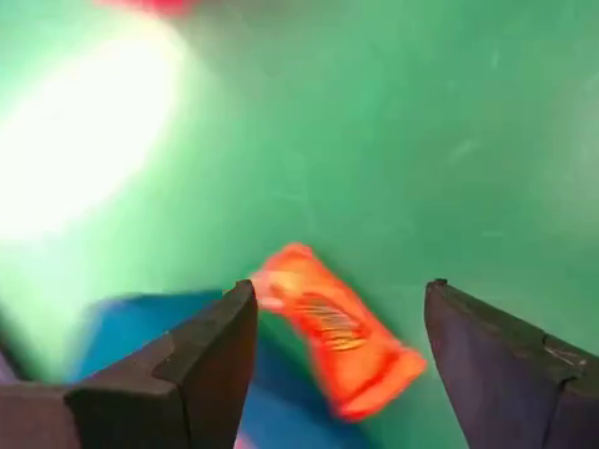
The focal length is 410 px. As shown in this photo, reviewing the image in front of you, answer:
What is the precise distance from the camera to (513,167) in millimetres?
152

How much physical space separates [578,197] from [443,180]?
0.156ft

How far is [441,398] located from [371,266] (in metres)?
0.065

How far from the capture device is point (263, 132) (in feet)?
0.657

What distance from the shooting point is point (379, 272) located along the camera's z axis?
0.180m

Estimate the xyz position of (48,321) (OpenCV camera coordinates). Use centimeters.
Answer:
(-18.9, 7.3, 30.4)

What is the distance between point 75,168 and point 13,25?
11.7cm

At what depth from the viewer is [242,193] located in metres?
0.210

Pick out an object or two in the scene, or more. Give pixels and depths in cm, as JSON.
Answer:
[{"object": "orange packet", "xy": [335, 331], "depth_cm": 17.7}, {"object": "blue bin", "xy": [131, 329], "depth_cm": 17.5}]

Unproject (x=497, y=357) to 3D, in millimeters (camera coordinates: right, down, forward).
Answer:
(36, 24, 72)

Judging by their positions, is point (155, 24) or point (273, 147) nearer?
point (273, 147)

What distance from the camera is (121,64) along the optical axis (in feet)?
0.791

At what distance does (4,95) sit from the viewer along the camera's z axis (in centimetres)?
30.0

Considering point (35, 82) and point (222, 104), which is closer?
point (222, 104)

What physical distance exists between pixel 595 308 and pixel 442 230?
61 millimetres

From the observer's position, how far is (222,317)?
3.25 inches

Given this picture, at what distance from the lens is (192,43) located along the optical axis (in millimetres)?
216

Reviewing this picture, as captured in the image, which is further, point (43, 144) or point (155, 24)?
point (43, 144)
